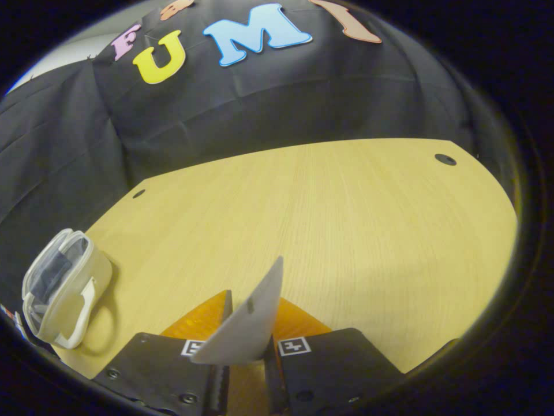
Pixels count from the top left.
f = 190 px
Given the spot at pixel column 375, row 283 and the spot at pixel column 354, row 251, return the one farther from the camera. spot at pixel column 354, row 251
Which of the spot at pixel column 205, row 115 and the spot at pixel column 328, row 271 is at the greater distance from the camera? spot at pixel column 205, row 115
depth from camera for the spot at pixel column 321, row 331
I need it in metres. 0.073
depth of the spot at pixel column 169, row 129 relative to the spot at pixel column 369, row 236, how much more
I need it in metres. 0.464
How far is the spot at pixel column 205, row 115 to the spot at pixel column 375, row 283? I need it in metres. 0.752
